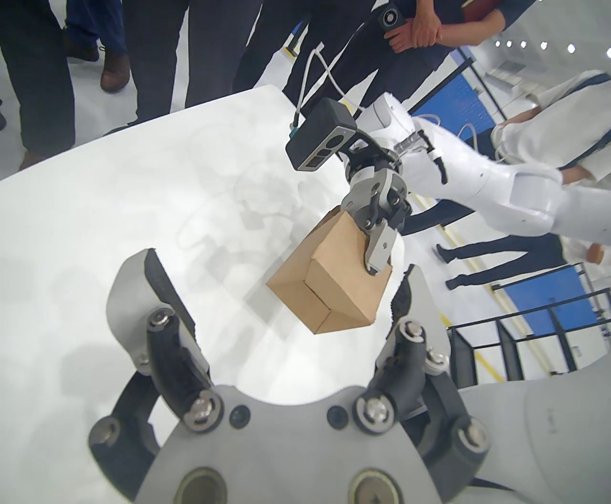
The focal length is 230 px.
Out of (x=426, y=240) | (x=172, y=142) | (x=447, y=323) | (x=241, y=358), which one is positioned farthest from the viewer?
(x=426, y=240)

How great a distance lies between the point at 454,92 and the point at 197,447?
9.915 ft

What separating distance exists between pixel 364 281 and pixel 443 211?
1.660 m

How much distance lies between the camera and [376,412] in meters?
0.055

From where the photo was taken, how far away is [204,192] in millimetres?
321

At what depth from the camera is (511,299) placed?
2993 millimetres

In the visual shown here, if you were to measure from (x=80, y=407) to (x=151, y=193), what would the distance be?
222mm

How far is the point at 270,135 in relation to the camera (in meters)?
0.480

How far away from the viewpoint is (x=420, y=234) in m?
2.607

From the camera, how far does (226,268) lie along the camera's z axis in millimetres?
294

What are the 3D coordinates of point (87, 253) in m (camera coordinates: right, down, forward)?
(-0.194, -0.003, 0.208)

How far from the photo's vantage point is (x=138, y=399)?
6.9 centimetres

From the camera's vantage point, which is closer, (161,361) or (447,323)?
(161,361)

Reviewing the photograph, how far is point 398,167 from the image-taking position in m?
0.273

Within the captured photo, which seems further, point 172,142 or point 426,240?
point 426,240

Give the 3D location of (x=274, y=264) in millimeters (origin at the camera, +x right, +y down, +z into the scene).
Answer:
(-27, 13, 349)

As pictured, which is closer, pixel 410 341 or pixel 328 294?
pixel 410 341

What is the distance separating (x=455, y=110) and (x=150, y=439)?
301.1 centimetres

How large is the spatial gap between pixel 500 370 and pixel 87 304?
129.22 inches

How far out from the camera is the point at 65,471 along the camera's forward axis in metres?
0.139

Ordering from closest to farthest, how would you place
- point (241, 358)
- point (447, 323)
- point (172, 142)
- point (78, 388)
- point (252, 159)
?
point (78, 388) < point (241, 358) < point (172, 142) < point (252, 159) < point (447, 323)

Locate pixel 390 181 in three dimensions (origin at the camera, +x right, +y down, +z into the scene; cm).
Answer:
(10.2, -7.7, 23.4)

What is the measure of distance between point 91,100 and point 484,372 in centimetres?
339.8
